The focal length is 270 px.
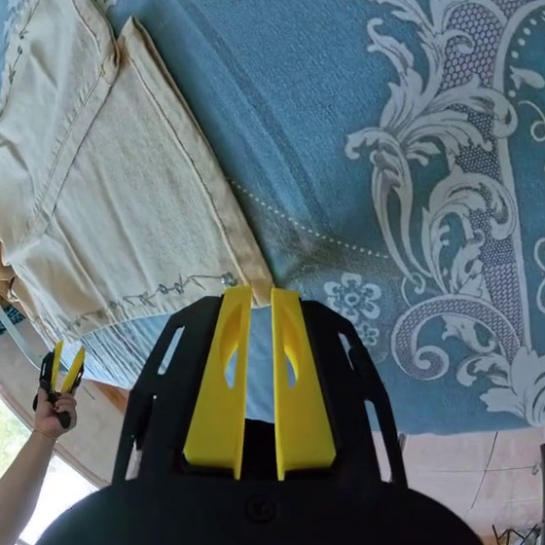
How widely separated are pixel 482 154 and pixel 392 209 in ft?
0.216

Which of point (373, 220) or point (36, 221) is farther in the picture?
point (36, 221)

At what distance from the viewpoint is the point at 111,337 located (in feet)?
1.511

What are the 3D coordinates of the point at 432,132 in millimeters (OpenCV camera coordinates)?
(90, -80, 131)

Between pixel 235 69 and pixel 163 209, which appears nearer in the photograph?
pixel 235 69

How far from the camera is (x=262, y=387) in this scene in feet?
1.016

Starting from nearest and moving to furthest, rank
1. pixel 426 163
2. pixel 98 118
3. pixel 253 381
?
pixel 426 163
pixel 98 118
pixel 253 381

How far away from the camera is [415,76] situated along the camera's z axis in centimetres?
11.9

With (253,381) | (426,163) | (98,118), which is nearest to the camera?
(426,163)

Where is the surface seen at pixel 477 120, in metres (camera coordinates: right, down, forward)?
(0.112, -0.086, 0.115)

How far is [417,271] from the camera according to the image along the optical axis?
0.573 feet

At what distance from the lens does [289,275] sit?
0.730 ft

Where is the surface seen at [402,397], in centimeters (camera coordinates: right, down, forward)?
(12.6, 11.7, 22.9)

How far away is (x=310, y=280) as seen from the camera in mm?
216

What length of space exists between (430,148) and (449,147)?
1.1 cm

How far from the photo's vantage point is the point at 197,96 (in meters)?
0.178

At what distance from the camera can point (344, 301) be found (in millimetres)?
212

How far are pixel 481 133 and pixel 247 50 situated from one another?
0.489ft

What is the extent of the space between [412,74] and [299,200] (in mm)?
109

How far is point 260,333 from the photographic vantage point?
0.265 metres

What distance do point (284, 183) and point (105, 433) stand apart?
391.3 centimetres
